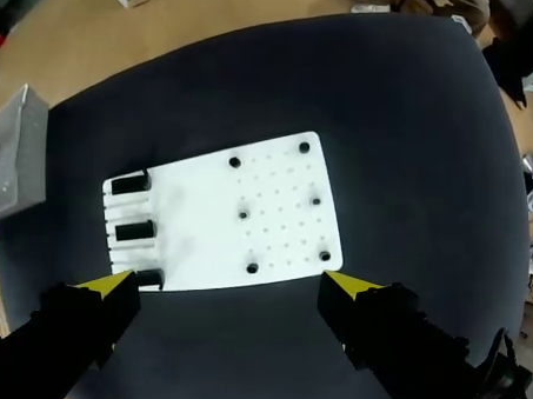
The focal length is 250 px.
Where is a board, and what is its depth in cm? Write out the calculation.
Position in the image: (197, 212)
Edges: (207, 155), (232, 286)
Apparent span = √((232 - 207)² + (286 - 155)²) = 133 px
Real span ≈ 15.9 cm
Depth = focal length · real span / apparent span = 250 · 15.9 / 133 = 29.9 cm
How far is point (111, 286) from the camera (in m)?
0.085
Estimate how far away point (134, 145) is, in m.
0.330
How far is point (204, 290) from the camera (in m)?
0.283
